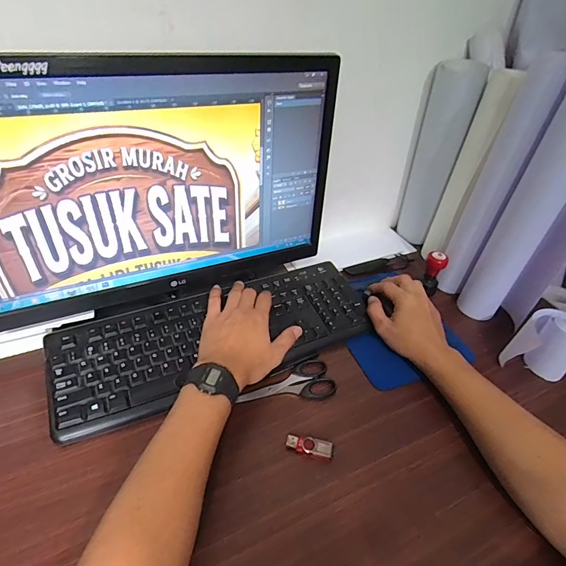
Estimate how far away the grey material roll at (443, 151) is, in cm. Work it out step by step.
Endpoints: (467, 59), (400, 236)
Actual span ≈ 34.9 cm
Span in the image = sqrt((467 - 400)^2 + (236 - 59)^2) = 189 px
Focal length ≈ 370 px
Distance = focal length * actual span / span in the image = 370 * 34.9 / 189 = 68.3 cm
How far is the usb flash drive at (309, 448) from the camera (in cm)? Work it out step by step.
Endpoints: (285, 440), (333, 451)
Actual span ≈ 5.5 cm
Span in the image = sqrt((333 - 285)^2 + (451 - 440)^2) = 49 px
Distance = focal length * actual span / span in the image = 370 * 5.5 / 49 = 41.5 cm
